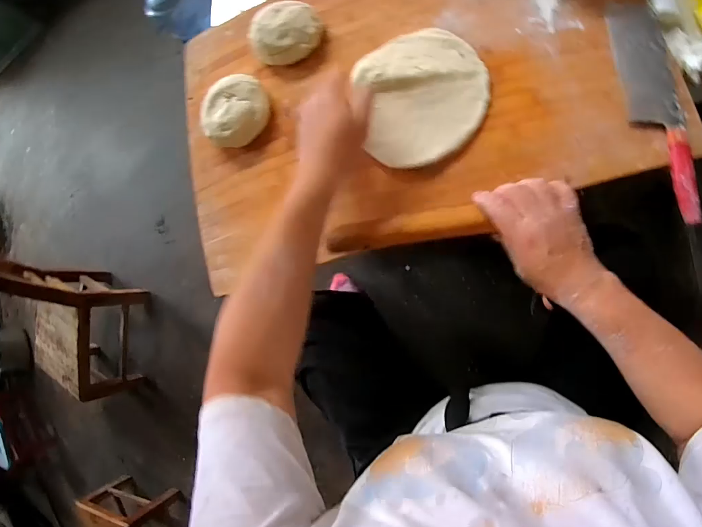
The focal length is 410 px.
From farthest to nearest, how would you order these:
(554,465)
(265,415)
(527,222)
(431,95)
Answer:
(431,95) → (527,222) → (265,415) → (554,465)

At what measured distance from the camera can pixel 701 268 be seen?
2.364ft

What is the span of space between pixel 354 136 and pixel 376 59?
144mm

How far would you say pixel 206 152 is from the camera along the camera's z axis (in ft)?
1.775

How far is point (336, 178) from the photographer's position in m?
0.381

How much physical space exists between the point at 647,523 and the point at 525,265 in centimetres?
24.3

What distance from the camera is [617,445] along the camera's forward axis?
0.783 feet

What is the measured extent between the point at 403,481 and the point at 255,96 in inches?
18.26

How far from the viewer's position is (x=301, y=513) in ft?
0.829

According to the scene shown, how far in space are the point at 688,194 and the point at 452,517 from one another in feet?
1.352

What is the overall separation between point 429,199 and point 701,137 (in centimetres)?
35.2

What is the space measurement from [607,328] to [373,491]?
24.1 centimetres

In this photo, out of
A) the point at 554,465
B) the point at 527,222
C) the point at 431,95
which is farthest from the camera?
the point at 431,95

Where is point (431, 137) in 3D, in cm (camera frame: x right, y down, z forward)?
(8.7, -14.3, 44.4)

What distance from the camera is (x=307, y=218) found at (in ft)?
1.207

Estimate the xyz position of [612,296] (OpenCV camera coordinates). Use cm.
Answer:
(22.5, 2.9, 30.6)

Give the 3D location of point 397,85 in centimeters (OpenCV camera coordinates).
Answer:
(4.7, -20.5, 44.5)

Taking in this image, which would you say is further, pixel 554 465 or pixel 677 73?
pixel 677 73

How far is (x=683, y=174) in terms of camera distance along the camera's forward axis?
0.344 meters

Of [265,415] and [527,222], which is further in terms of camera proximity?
[527,222]

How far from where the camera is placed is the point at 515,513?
0.213 meters

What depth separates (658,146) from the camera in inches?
14.52
